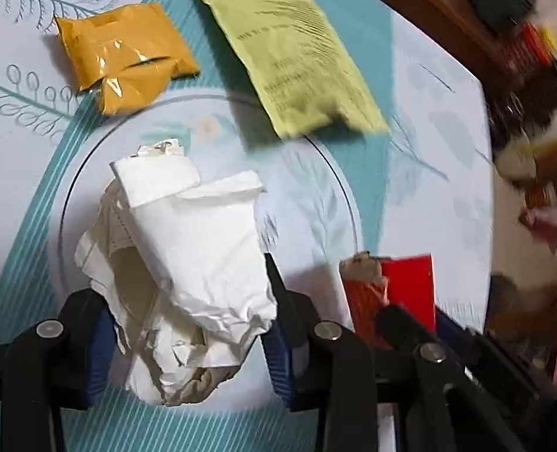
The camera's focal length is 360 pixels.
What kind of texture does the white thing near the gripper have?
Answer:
It is wrinkled and creased all over.
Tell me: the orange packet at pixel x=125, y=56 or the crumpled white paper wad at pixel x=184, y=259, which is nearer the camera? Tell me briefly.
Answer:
The crumpled white paper wad, I think.
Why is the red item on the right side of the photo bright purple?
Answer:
It isn't purple; it's red.
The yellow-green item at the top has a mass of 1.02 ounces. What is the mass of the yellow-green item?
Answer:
1.02 ounces
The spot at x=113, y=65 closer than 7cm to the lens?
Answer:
no
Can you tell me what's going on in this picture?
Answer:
A dark gripper is positioned around a crumpled white wad on a pale and teal surface, with a few colourful items lying nearby.
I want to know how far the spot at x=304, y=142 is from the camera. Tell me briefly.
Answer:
Close to 24.7cm.
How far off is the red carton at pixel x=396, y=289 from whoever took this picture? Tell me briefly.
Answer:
Looks like 17.4cm.
